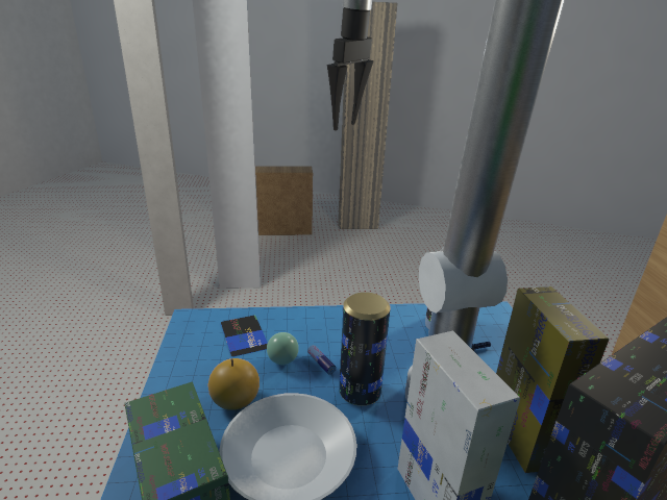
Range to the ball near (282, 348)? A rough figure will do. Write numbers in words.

fifty-eight centimetres

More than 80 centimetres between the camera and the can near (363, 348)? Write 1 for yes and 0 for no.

0

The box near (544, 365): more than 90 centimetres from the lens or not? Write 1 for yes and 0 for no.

0

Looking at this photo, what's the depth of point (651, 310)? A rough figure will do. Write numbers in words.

seventy-six centimetres

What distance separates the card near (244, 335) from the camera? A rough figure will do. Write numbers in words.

sixty-six centimetres

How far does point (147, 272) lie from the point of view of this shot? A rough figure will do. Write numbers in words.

two hundred fifty-four centimetres

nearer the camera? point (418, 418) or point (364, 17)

point (418, 418)

